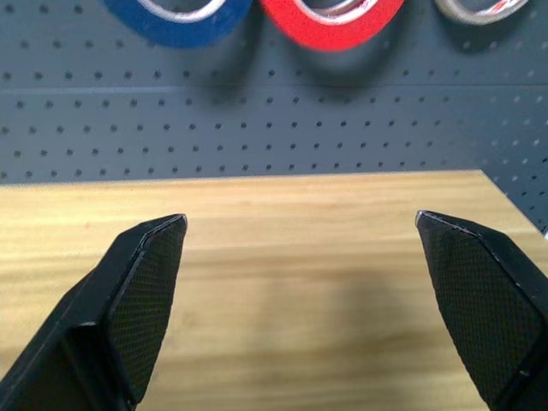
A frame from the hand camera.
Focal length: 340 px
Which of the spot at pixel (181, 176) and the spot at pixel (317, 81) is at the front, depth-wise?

The spot at pixel (317, 81) sits closer.

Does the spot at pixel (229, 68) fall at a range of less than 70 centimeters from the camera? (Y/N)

Y

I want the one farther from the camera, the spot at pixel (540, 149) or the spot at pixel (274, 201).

Probably the spot at pixel (540, 149).

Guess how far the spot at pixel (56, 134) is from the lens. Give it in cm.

Maybe 32.1 centimeters.

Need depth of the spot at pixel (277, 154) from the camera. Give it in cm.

Around 35.2 centimeters.

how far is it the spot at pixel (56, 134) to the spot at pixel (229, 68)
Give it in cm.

Looks like 18.1 centimeters.

